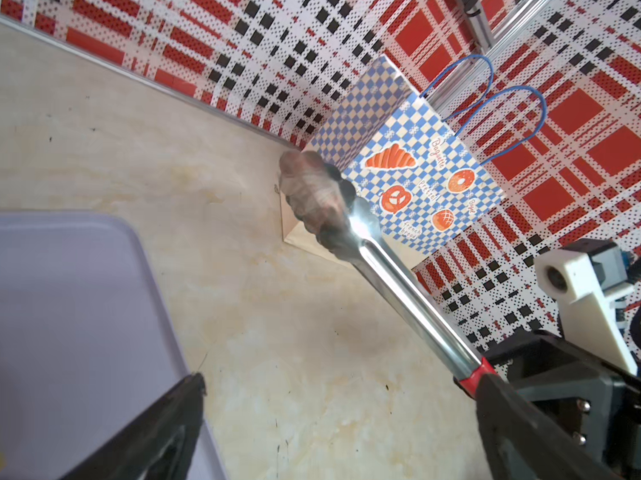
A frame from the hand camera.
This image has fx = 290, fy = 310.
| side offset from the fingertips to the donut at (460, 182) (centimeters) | right: 20 |
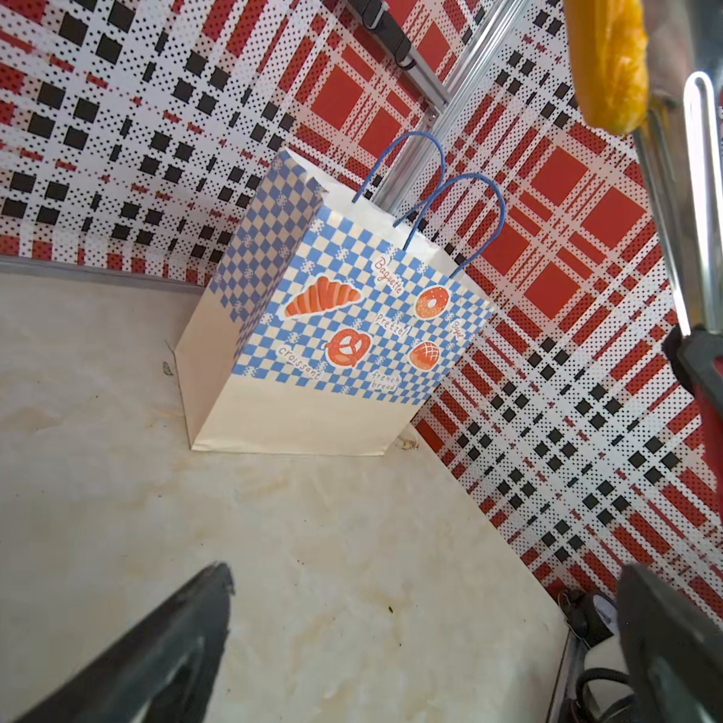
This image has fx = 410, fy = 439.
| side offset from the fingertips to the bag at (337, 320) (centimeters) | left: 8 |
